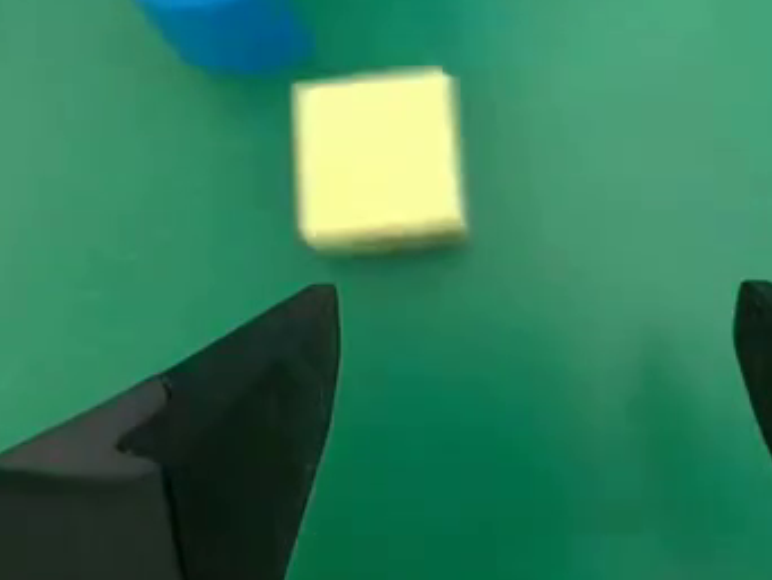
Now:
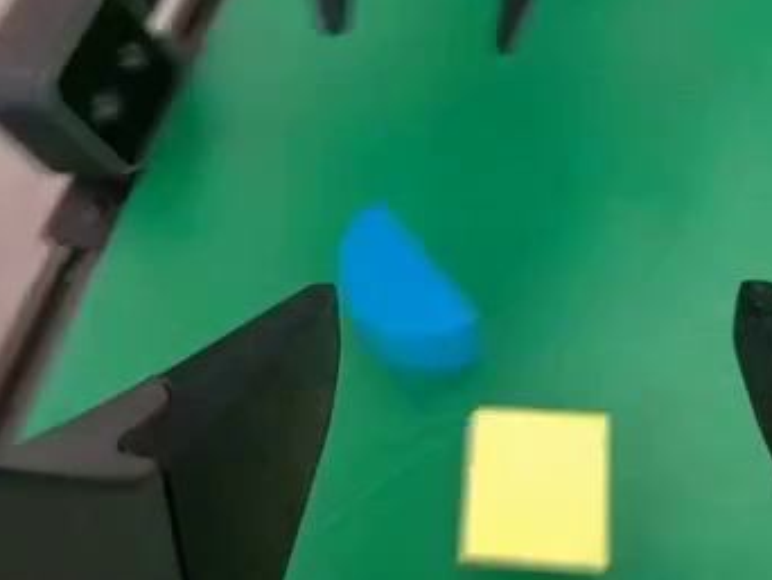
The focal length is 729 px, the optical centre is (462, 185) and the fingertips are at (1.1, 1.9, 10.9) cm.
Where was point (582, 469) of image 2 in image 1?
[426, 128]
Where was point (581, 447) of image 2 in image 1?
[422, 107]
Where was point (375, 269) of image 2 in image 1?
out of view
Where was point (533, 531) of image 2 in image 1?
[379, 197]
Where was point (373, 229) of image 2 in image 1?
out of view
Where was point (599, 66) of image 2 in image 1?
out of view
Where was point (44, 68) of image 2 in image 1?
out of view
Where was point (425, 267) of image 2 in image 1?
out of view
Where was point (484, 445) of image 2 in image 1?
[313, 122]
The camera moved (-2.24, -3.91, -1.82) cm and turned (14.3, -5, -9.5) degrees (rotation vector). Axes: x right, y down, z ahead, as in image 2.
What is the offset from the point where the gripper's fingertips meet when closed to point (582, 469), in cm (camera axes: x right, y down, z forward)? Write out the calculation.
In image 1: (426, 128)
Lens distortion: small
With the camera's turn undone = (426, 128) rotated by (-14.3, 5, 9.5) degrees = (484, 311)
Parallax in y = 311 - 469 = -158 px
Pixels from centre = 311 - 185 = 126 px
Depth = (focal length * move down - pixels from centre * move ahead) / parallax = (729 * (-3.91) - 126 * (-1.82)) / (-158) = (-2850.39 - (-229.32)) / (-158) = -2621.07 / (-158) = 16.6 cm
Right of the camera = (x - centre x) * depth / focal length = (582 - 462) * 16.6 / 729 = 2.7 cm
Down from the camera = (y - centre y) * depth / focal length = (469 - 185) * 16.6 / 729 = 6.5 cm
From the fingertips = (right, down, depth) - fingertips = (2.7, 6.5, 16.6) - (1.1, 1.9, 10.9) = (1.6, 4.6, 5.7) cm
If I closed now, would that point be between the fingertips? no
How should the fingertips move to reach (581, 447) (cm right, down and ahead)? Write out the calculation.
In image 1: (422, 107)
Lens distortion: small
With the camera's turn undone = (422, 107) rotated by (-14.3, 5, 9.5) degrees = (484, 289)
Parallax in y = 289 - 447 = -158 px
Pixels from centre = 289 - 185 = 104 px
Depth = (focal length * move down - pixels from centre * move ahead) / parallax = (729 * (-3.91) - 104 * (-1.82)) / (-158) = (-2850.39 - (-189.28)) / (-158) = -2661.11 / (-158) = 16.8 cm
Right of the camera = (x - centre x) * depth / focal length = (581 - 462) * 16.8 / 729 = 2.7 cm
Down from the camera = (y - centre y) * depth / focal length = (447 - 185) * 16.8 / 729 = 6.0 cm
From the fingertips = (right, down, depth) - fingertips = (2.7, 6.0, 16.8) - (1.1, 1.9, 10.9) = (1.6, 4.1, 5.9) cm
If I closed now, would that point be between the fingertips? no
